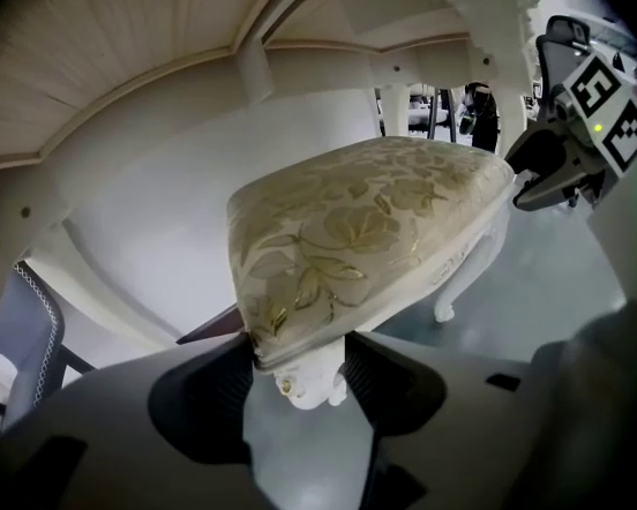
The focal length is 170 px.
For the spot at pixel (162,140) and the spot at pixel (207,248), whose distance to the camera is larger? spot at pixel (207,248)
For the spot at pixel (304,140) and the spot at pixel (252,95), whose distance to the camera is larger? spot at pixel (304,140)
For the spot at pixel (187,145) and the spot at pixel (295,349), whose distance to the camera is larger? spot at pixel (187,145)
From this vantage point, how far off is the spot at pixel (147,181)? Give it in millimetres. 227
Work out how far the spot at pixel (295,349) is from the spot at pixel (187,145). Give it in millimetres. 392
